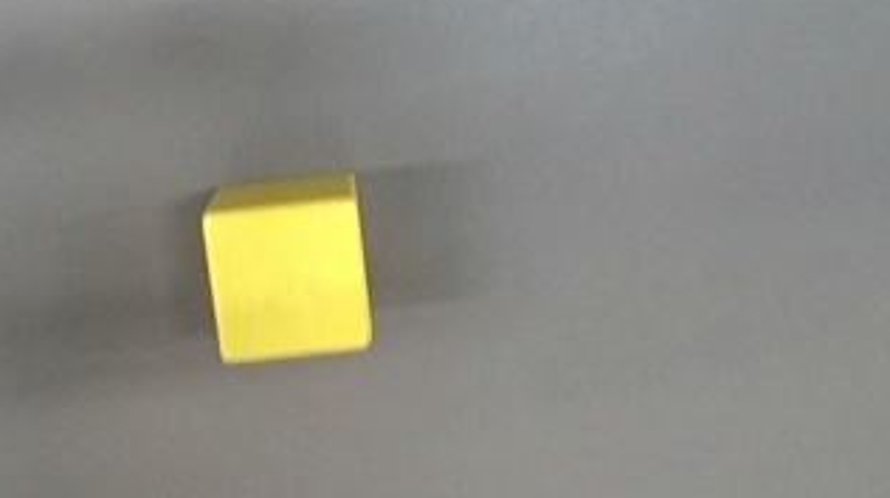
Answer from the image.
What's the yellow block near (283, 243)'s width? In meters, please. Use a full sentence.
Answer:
The span of the yellow block near (283, 243) from edge to edge is 0.050 m.
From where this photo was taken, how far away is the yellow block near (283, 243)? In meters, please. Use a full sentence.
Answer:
The z-distance from the camera to the yellow block near (283, 243) is 0.345 m.
